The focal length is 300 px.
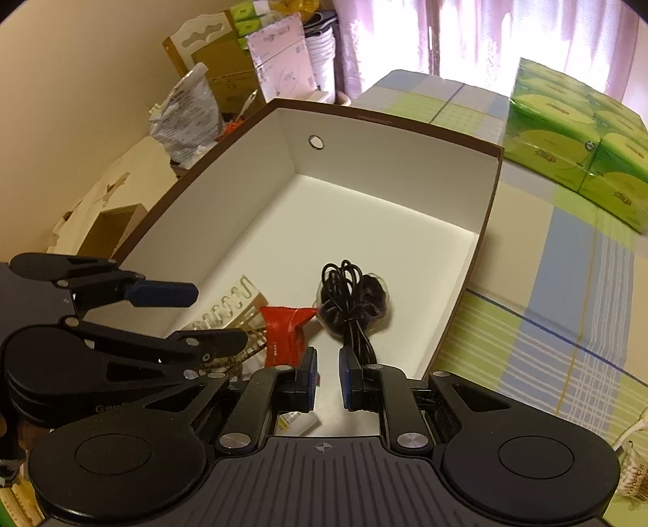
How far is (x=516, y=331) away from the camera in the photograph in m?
0.233

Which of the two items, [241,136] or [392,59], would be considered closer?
[241,136]

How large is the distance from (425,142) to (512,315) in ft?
0.582

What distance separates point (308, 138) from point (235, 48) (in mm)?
797

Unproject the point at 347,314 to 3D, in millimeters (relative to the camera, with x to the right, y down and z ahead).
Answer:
(21, 29, 238)

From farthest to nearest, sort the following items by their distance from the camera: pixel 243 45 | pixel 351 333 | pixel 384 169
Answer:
pixel 243 45 → pixel 384 169 → pixel 351 333

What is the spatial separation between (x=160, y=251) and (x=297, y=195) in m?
0.175

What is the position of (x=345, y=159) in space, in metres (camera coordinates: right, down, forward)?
(0.027, -0.129, 0.312)

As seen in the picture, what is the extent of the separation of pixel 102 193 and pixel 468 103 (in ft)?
4.537

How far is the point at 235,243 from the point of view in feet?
1.073

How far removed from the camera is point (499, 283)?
0.259 meters

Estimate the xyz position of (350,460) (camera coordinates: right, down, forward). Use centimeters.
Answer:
(0.6, 3.6, 5.2)

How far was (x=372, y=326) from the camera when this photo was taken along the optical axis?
243mm

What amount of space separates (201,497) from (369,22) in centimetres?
163.0

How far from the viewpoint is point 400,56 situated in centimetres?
113.4

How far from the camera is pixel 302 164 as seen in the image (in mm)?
346

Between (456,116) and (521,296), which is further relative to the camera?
(456,116)

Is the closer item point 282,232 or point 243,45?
point 282,232

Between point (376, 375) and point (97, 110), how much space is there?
5.118ft

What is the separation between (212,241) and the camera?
0.973 feet

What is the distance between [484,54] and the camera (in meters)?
0.910

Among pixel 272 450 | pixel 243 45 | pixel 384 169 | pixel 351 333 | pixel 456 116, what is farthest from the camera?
pixel 243 45

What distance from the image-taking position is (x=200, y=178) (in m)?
0.248
